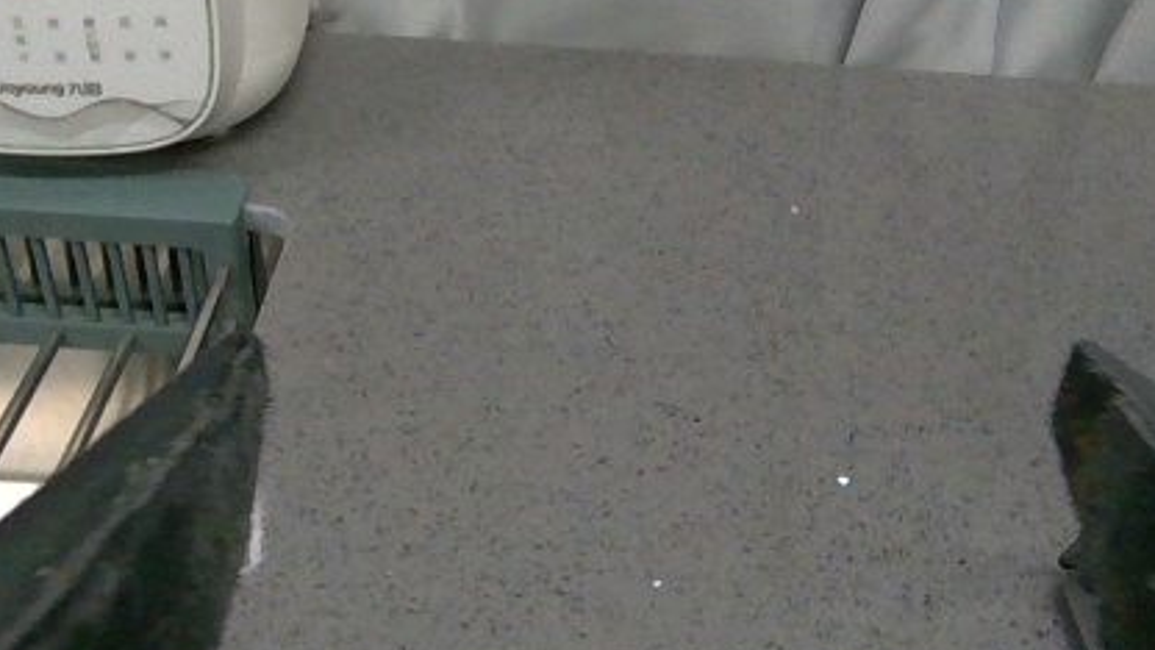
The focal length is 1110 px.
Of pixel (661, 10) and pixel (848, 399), pixel (661, 10) is higher.
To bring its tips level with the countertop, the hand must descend 244 mm.
